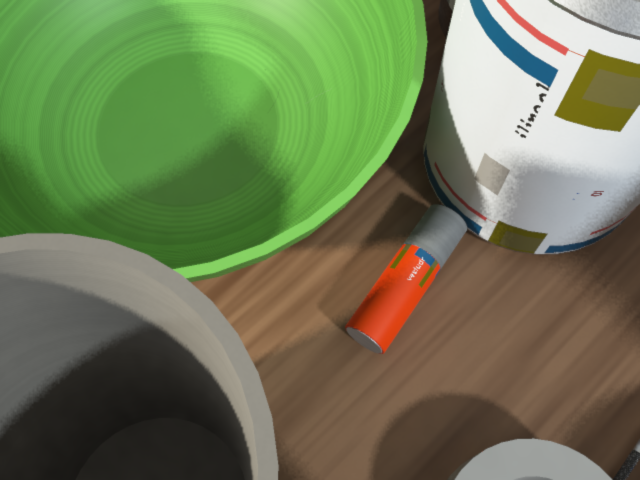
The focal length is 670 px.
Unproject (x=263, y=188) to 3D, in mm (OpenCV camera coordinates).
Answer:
(-19, -17, 229)

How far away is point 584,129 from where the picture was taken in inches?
6.09

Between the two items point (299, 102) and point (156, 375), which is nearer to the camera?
point (156, 375)

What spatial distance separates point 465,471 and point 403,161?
0.353 ft

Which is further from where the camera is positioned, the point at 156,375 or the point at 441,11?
the point at 441,11

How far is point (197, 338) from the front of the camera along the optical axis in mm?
123

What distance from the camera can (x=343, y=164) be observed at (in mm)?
211

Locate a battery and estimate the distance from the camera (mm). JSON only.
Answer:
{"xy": [406, 279], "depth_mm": 205}

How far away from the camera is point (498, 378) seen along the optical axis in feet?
0.678

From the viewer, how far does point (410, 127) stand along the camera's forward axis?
0.244m

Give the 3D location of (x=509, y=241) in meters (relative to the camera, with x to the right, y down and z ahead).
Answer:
(0.060, 0.000, 0.214)

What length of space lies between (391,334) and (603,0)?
11.0cm

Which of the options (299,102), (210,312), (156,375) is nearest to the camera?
(210,312)

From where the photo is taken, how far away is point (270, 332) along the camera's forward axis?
21.4 centimetres

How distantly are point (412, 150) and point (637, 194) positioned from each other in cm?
7.9

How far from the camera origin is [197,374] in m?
0.149

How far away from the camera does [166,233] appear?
22.1 cm

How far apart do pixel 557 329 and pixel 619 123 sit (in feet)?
0.273
